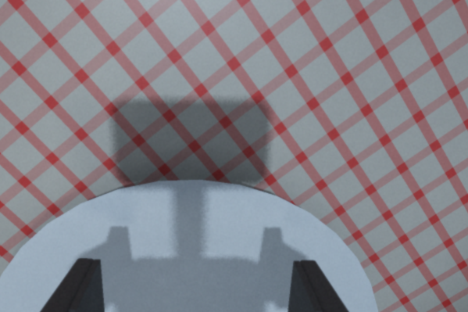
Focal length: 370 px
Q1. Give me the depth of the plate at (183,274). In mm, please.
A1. I'd estimate 193 mm.

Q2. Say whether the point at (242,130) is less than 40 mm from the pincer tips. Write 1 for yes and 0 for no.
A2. 0

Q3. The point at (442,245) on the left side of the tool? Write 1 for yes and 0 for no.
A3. 0

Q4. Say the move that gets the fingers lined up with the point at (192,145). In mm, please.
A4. 2 mm left and 33 mm up, then it's aligned.

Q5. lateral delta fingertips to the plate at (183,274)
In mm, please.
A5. It's 8 mm left.

